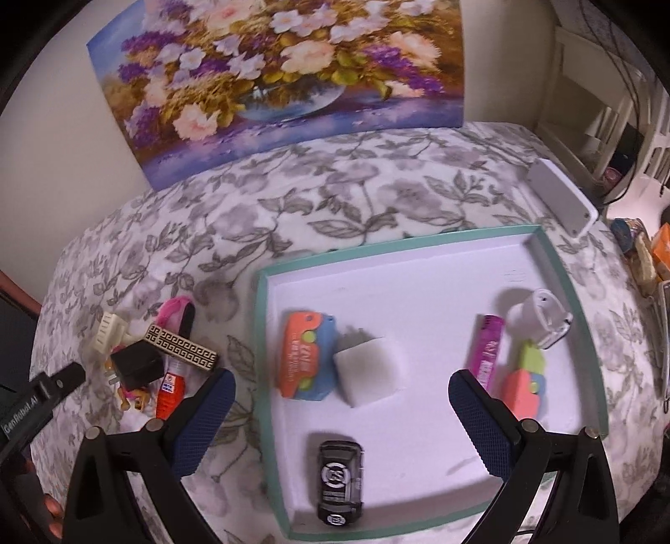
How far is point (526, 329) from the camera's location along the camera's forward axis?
6.83 inches

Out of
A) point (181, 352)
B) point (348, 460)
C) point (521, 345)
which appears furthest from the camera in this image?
point (181, 352)

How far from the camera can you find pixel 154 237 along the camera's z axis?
0.32 metres

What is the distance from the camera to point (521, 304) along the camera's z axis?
20.2 cm

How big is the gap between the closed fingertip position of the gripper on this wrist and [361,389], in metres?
0.05

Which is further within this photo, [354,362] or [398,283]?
[398,283]

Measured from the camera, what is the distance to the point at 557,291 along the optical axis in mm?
193

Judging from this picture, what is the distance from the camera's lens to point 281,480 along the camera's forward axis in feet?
0.51

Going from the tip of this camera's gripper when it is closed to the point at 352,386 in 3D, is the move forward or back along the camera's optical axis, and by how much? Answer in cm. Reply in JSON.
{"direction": "forward", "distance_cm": 4.2}

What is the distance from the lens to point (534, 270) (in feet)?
0.70

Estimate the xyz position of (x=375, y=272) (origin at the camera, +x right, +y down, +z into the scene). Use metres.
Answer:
(0.033, -0.021, 0.237)

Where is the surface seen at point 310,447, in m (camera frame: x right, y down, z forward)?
(-0.023, 0.121, 0.178)

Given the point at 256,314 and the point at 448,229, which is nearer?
the point at 256,314

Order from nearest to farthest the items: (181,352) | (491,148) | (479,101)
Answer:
(181,352) < (491,148) < (479,101)

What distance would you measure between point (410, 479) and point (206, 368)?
0.20m

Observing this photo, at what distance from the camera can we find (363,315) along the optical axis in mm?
221

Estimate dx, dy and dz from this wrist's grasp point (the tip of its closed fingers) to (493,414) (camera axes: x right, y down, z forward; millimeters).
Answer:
(51, 4, -61)

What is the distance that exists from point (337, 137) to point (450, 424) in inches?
16.08

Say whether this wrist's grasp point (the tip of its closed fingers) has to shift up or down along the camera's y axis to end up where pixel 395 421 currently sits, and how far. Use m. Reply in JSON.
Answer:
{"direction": "down", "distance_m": 0.061}

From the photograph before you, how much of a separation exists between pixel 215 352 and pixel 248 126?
1.122 ft

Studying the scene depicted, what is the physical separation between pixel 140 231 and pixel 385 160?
41.3 cm

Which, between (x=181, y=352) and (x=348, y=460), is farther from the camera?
(x=181, y=352)

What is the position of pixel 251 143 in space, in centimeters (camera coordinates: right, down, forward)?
(-14.5, -24.9, 35.3)

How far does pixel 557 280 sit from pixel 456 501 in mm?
227

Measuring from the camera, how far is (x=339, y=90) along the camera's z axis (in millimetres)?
295

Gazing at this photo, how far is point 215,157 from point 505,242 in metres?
0.45

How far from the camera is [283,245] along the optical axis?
0.27 metres
